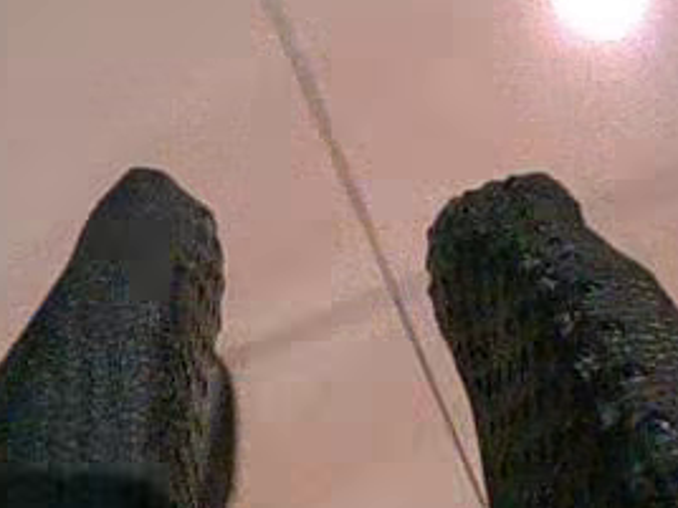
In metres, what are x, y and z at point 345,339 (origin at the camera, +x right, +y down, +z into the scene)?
(0.003, 0.054, 0.665)

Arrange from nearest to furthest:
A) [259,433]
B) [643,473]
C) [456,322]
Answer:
[643,473] < [456,322] < [259,433]

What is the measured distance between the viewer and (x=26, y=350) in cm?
6.7

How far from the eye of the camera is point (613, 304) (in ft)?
0.246

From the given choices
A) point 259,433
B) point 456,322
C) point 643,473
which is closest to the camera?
point 643,473

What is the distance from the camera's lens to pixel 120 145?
0.666 meters

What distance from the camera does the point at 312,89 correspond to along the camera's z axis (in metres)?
0.674

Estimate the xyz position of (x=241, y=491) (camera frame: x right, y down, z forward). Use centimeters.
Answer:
(-6.2, 14.8, 65.5)

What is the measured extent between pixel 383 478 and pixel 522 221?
1.927 feet

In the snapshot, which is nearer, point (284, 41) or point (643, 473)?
point (643, 473)

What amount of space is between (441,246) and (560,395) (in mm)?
32

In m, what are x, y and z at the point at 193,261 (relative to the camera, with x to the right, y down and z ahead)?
(-0.011, 0.001, 0.080)

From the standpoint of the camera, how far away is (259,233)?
66.8 centimetres

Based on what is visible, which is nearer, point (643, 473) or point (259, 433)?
point (643, 473)

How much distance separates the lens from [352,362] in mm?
664

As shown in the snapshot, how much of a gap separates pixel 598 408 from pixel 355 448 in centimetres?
60.1

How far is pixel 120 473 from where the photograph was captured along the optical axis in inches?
2.48

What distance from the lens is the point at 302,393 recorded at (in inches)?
26.03

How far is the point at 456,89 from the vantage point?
67.9 centimetres

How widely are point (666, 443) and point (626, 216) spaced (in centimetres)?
63.9

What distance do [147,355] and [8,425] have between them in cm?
1.1

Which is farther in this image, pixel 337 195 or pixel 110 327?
pixel 337 195
